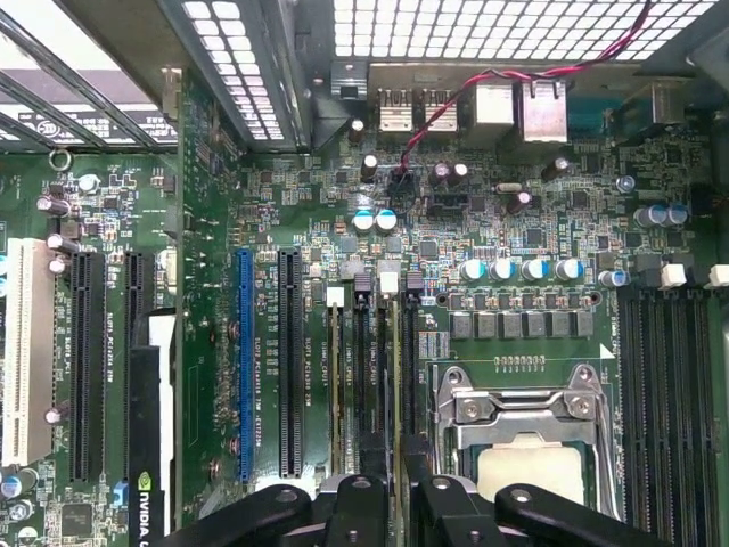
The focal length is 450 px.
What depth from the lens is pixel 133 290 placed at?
17.9cm

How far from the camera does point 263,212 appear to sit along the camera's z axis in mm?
189

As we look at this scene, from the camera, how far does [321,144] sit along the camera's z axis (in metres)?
0.191

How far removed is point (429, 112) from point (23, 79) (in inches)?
5.31

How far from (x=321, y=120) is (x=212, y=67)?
0.072 m

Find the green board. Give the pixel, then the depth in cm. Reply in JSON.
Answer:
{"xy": [537, 228], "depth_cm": 19.3}

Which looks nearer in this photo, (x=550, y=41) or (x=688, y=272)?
(x=550, y=41)

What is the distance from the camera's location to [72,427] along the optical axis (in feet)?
0.572

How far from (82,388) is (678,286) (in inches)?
9.63

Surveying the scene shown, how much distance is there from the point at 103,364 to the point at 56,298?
33 mm

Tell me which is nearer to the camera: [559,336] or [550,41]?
[550,41]

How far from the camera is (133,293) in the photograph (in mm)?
180

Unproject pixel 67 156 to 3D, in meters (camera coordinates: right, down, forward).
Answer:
(-0.123, -0.052, 0.186)

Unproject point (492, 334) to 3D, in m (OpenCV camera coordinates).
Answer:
(0.053, 0.022, 0.184)

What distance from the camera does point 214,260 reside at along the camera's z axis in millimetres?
143

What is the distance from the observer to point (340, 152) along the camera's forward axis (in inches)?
7.56

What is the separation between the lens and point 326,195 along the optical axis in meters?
0.191
